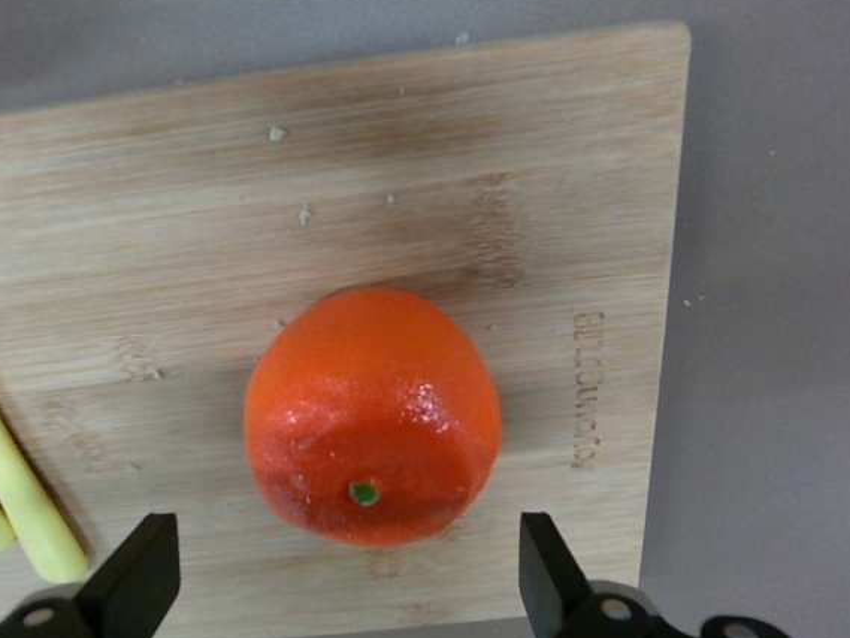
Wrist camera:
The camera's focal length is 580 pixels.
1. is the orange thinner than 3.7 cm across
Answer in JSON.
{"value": false}
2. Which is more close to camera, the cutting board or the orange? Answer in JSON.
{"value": "orange"}
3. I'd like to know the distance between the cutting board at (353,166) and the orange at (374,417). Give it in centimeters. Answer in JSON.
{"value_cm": 7.2}
